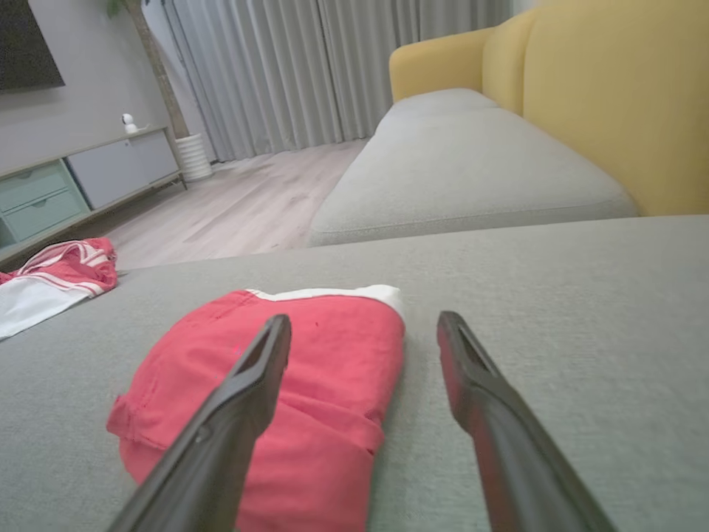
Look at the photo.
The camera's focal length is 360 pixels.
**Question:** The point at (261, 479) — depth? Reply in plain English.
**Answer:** The point at (261, 479) is at a depth of 14.7cm.

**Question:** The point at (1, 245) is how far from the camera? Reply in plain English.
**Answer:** Measured from the camera, the point at (1, 245) is 178.5cm away.

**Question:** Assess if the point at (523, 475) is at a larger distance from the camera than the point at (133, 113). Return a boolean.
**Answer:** False

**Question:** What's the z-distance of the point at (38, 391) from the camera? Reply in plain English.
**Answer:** The camera sees the point at (38, 391) at a depth of 30.0cm.

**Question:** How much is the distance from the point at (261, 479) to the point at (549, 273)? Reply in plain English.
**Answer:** Measured point to point, the point at (261, 479) and the point at (549, 273) are 27.9cm apart.

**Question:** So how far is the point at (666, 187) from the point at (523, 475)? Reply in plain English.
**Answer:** The point at (666, 187) and the point at (523, 475) are 64.7cm apart.

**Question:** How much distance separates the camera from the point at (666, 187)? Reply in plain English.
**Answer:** The range from the camera to the point at (666, 187) is 52.1cm.

